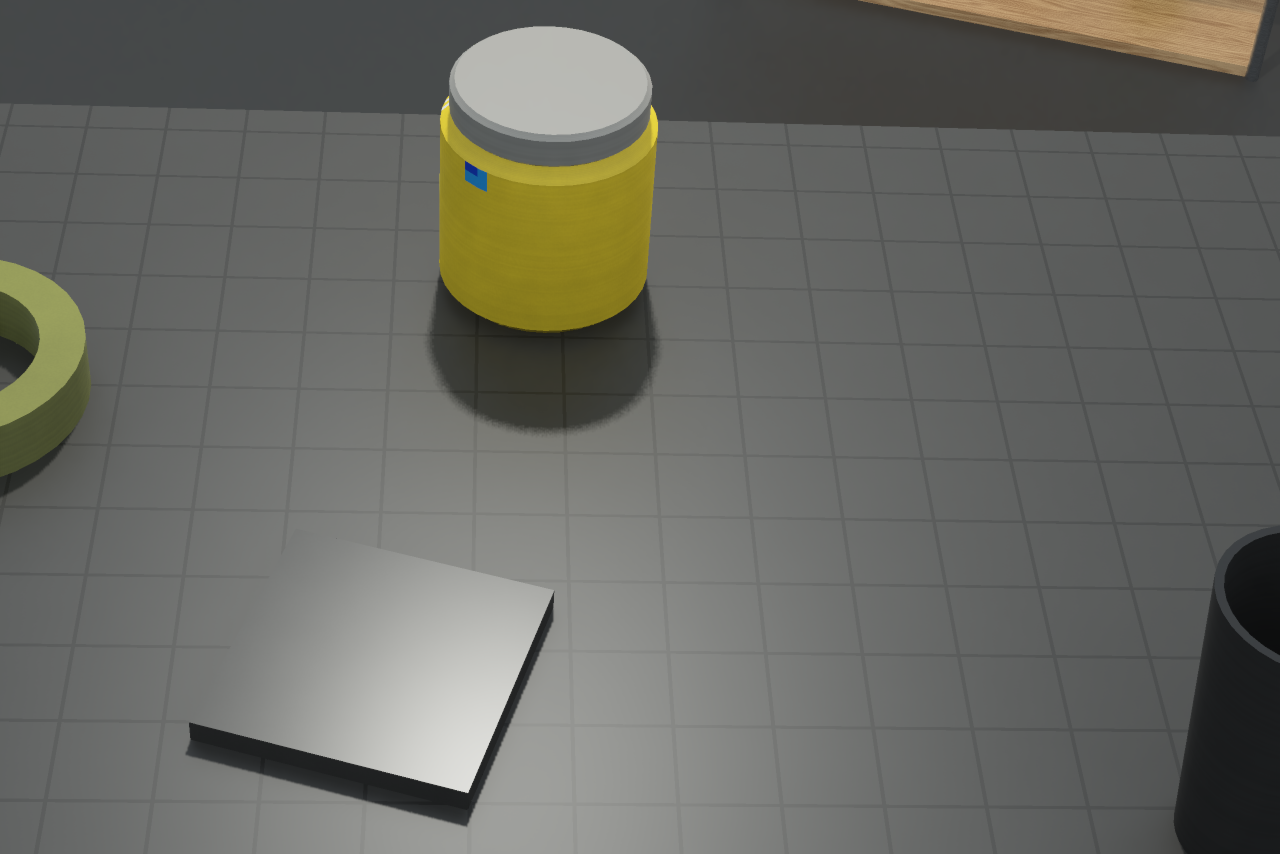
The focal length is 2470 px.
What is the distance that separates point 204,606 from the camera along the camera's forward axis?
0.877 meters

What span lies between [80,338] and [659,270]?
0.796 ft

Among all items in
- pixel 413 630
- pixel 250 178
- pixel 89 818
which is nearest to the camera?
pixel 89 818

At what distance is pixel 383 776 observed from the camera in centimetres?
81.6

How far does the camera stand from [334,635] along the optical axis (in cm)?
85.9

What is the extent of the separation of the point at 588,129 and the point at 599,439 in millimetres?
119

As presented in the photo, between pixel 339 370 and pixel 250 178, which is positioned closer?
pixel 339 370

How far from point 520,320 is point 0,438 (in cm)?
21.0

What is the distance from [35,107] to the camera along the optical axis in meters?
1.099

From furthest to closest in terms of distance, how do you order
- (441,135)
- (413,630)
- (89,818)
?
1. (441,135)
2. (413,630)
3. (89,818)

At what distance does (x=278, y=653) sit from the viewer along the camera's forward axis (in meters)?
0.851

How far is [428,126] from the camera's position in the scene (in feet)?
3.627

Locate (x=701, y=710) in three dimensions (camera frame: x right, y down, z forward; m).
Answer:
(0.021, 0.098, 0.854)

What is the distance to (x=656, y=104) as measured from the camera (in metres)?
2.587

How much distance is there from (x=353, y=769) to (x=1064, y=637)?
0.261 meters

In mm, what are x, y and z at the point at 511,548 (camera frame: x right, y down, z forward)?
(-47, 45, 908)

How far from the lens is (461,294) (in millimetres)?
1000

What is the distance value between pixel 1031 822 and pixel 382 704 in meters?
0.222

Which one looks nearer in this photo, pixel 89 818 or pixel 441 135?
pixel 89 818

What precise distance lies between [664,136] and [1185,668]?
14.34 inches

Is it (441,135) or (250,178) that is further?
(250,178)

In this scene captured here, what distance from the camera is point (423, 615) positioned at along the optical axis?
868 mm

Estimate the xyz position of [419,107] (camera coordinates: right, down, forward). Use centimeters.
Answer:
(-22.8, -33.1, 255.7)
